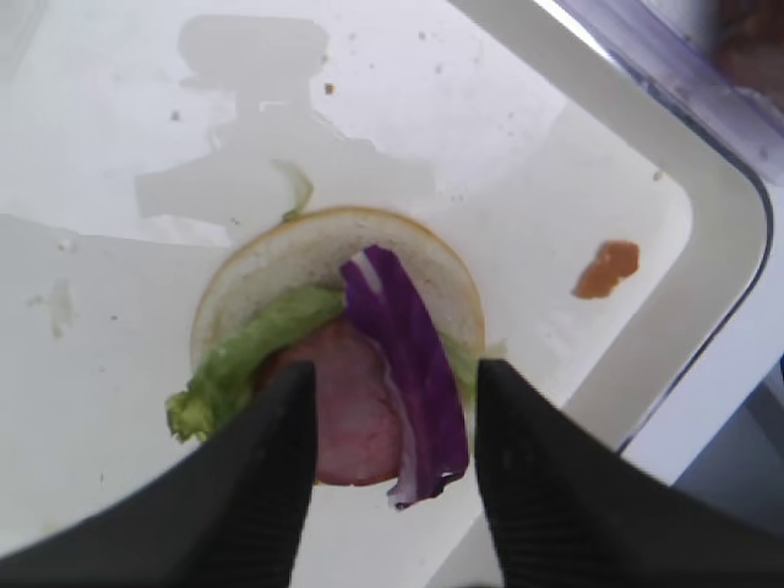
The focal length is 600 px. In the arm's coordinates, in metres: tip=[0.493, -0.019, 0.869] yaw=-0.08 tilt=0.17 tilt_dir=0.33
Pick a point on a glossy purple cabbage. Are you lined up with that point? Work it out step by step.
Glossy purple cabbage: at (385, 306)
Going straight down, the gripper lands at: (372, 325)
Gap right in the picture ≈ 0.004 m
Gap up in the picture ≈ 0.005 m
Picture right, in the arm's axes = (cos(yaw), sin(yaw)) = (cos(-0.08), sin(-0.08)) = (0.997, -0.080)
Picture up, in the arm's axes = (-sin(yaw), cos(yaw)) = (0.080, 0.997)
Move = gap right · picture right + gap up · picture up = 0.004 · (0.997, -0.080) + 0.005 · (0.080, 0.997) = (0.004, 0.005) m
New position = tip + move = (0.493, -0.019) + (0.004, 0.005) = (0.497, -0.014) m
Length of the move = √(0.004² + 0.005²) = 0.006 m
Lined up (within 0.02 m)? 0.006 < 0.02, so yes
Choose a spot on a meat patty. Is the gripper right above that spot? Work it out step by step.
Meat patty: at (358, 417)
Going straight down, the gripper lands at: (372, 325)
Gap right in the picture ≈ -0.004 m
Gap up in the picture ≈ -0.028 m
Picture right, in the arm's axes = (cos(yaw), sin(yaw)) = (cos(-0.08), sin(-0.08)) = (0.997, -0.080)
Picture up, in the arm's axes = (-sin(yaw), cos(yaw)) = (0.080, 0.997)
Move = gap right · picture right + gap up · picture up = -0.004 · (0.997, -0.080) + (-0.028) · (0.080, 0.997) = (-0.006, -0.028) m
New position = tip + move = (0.493, -0.019) + (-0.006, -0.028) = (0.487, -0.047) m
Length of the move = √((-0.006)² + (-0.028)²) = 0.029 m
Lined up (within 0.02 m)? 0.029 ≥ 0.02, so no
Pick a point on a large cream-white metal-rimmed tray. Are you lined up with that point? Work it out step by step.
Large cream-white metal-rimmed tray: at (148, 113)
Going straight down, the gripper lands at: (372, 325)
Gap right in the picture ≈ -0.055 m
Gap up in the picture ≈ 0.054 m
Picture right, in the arm's axes = (cos(yaw), sin(yaw)) = (cos(-0.08), sin(-0.08)) = (0.997, -0.080)
Picture up, in the arm's axes = (-sin(yaw), cos(yaw)) = (0.080, 0.997)
Move = gap right · picture right + gap up · picture up = -0.055 · (0.997, -0.080) + 0.054 · (0.080, 0.997) = (-0.051, 0.058) m
New position = tip + move = (0.493, -0.019) + (-0.051, 0.058) = (0.442, 0.039) m
Length of the move = √((-0.051)² + 0.058²) = 0.077 m
Lined up (within 0.02 m)? 0.077 ≥ 0.02, so no
